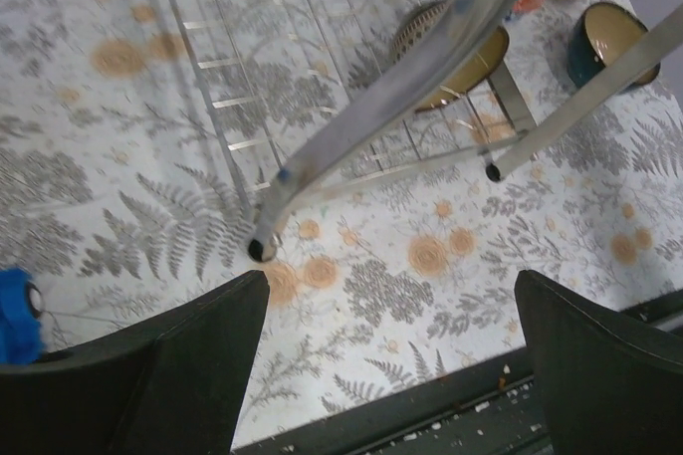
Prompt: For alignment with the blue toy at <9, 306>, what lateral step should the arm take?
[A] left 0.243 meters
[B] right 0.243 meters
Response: A

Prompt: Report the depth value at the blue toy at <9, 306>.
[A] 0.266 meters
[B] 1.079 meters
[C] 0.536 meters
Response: A

